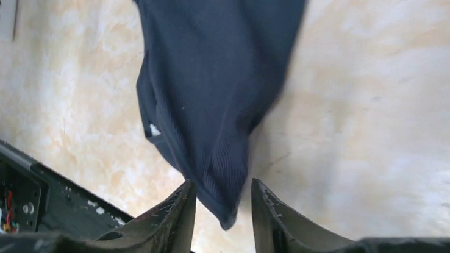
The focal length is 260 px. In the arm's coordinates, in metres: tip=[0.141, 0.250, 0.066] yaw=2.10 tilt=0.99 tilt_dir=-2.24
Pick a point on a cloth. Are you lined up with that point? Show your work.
Cloth: at (218, 42)
Where the gripper would land if lowered straight down: (246, 180)
Offset right in the image ≈ -0.025 m
Offset up in the image ≈ 0.099 m
Image right, in the arm's axes = (cos(yaw), sin(yaw)) = (cos(2.10), sin(2.10)) = (-0.505, 0.863)
Image up, in the arm's axes = (-sin(yaw), cos(yaw)) = (-0.863, -0.505)
Move = offset right × image right + offset up × image up = -0.025 × (-0.505, 0.863) + 0.099 × (-0.863, -0.505) = (-0.073, -0.072) m
New position = tip + move = (0.141, 0.250) + (-0.073, -0.072) = (0.068, 0.178) m
Distance to move = √((-0.073)² + (-0.072)²) = 0.103 m
Lined up (within 0.02 m)? 0.103 ≥ 0.02, so no
